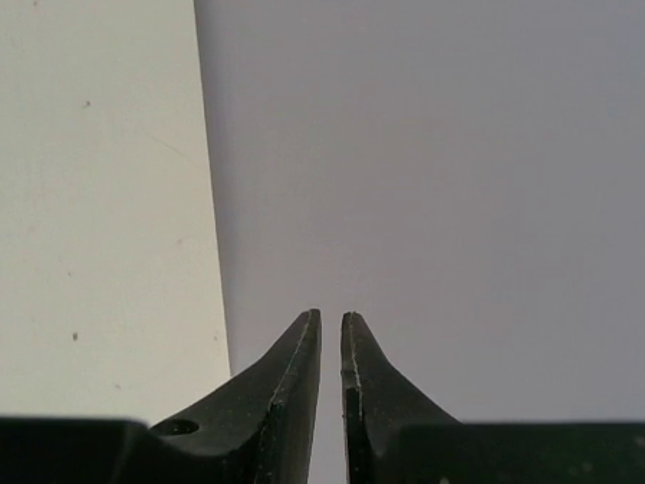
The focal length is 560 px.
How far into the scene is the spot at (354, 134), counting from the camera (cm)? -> 60.3 centimeters
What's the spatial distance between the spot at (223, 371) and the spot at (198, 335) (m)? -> 0.068 meters
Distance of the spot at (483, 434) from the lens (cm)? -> 3.3 centimeters
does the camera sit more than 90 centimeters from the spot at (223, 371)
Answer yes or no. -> no
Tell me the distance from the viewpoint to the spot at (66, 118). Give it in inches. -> 19.3 inches
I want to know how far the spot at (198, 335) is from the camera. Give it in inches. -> 25.4 inches
